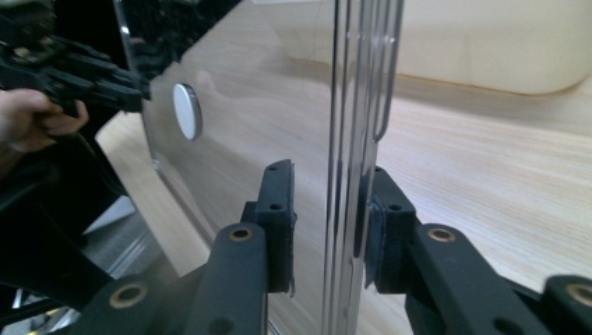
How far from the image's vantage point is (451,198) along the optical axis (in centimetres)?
17.7

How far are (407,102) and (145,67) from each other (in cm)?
24.2

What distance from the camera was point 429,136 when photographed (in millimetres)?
212

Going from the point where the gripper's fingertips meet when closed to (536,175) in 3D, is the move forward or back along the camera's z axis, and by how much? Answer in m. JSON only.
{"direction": "forward", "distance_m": 0.052}

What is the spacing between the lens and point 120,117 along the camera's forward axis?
1.742ft

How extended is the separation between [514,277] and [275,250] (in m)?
0.128

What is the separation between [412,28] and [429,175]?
10.1 cm

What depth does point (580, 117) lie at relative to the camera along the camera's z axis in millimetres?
173

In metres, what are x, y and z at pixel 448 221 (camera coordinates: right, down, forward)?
(0.086, 0.030, 0.170)

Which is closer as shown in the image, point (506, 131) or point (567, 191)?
point (567, 191)

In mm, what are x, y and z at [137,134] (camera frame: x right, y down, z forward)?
(-236, -49, 452)

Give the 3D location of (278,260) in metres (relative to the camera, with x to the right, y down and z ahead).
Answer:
(-0.004, 0.024, 0.079)

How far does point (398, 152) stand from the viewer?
21.5cm

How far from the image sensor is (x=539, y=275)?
0.137m

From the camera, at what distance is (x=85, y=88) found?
285mm

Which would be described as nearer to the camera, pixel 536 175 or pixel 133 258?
pixel 536 175

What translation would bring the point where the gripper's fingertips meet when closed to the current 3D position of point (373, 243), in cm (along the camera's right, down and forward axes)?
(1.2, 1.4, -3.1)

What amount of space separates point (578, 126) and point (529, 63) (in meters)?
0.044

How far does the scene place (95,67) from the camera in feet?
1.022

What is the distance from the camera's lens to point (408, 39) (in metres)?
0.217

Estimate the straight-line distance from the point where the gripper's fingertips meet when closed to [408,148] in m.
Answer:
0.125

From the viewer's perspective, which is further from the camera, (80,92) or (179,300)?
(80,92)

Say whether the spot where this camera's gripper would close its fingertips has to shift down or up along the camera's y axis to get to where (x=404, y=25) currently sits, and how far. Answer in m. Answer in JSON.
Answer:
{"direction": "up", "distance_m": 0.105}

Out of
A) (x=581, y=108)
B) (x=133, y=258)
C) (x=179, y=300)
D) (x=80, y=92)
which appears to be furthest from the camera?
(x=133, y=258)

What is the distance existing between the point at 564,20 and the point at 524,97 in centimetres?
5.8

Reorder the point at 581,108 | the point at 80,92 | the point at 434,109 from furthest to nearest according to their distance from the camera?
the point at 80,92
the point at 434,109
the point at 581,108

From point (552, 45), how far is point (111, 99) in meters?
0.343
